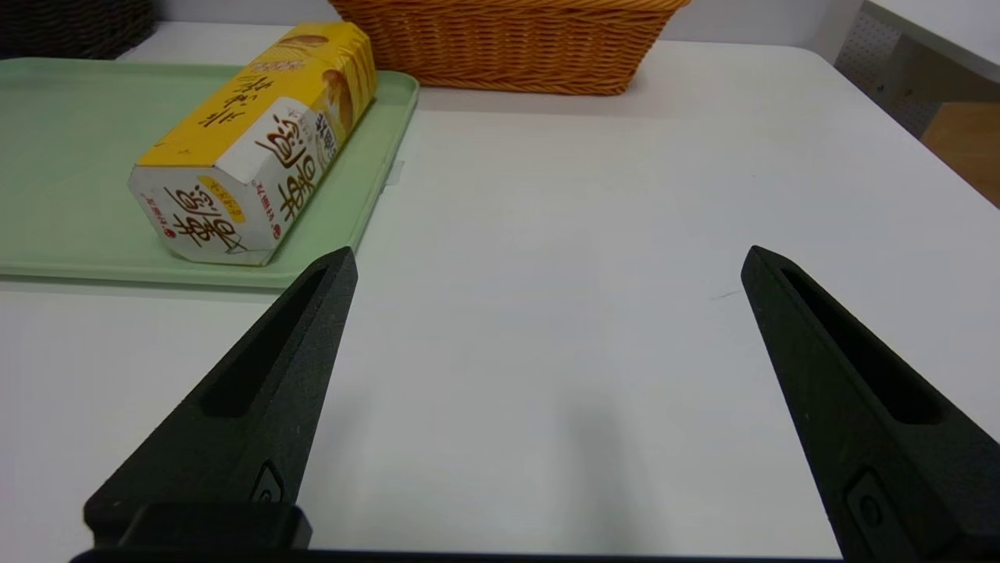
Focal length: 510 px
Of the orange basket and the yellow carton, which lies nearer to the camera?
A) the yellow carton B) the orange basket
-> A
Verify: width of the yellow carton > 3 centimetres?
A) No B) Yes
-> B
